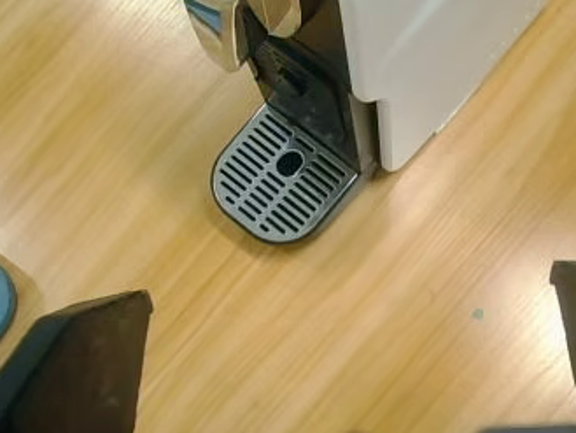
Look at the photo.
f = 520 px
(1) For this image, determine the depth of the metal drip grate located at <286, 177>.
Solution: About 357 millimeters.
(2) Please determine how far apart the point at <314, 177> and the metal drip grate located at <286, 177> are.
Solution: About 19 millimeters, straight-line.
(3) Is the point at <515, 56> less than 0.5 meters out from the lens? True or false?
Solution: true
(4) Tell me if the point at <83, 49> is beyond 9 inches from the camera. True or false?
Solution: true
